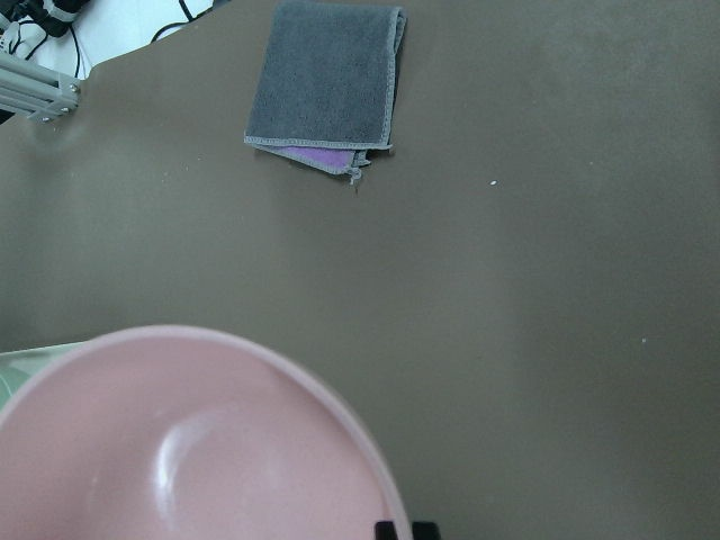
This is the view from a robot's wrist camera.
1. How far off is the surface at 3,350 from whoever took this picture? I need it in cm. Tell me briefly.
62.9cm from the camera.
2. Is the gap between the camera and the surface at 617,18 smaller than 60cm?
yep
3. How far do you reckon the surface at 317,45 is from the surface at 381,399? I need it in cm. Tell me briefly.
Somewhere around 28.4cm.
